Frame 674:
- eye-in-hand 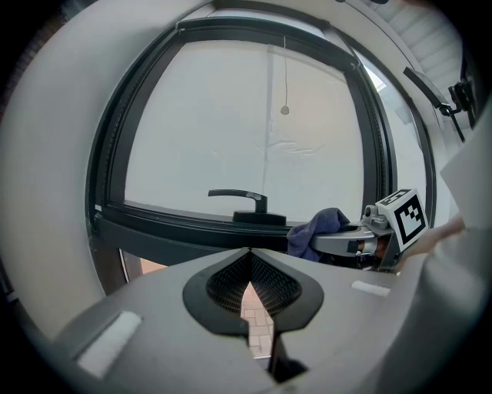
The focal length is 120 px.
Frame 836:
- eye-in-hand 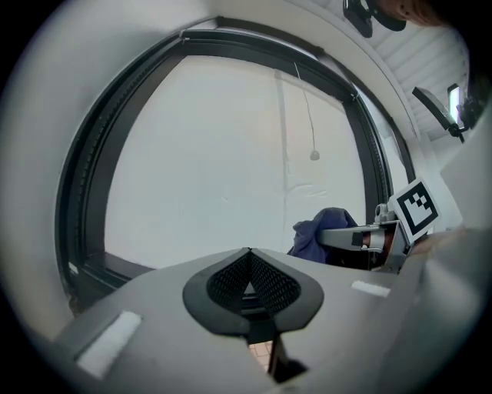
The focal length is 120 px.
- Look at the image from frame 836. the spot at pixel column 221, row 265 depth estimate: 2.8 inches
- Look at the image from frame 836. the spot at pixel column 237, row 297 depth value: 3.1 inches
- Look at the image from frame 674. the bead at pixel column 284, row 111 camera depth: 11.4 inches
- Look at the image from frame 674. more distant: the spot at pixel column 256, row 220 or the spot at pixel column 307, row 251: the spot at pixel column 256, row 220
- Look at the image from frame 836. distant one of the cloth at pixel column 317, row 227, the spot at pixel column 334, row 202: the spot at pixel column 334, row 202
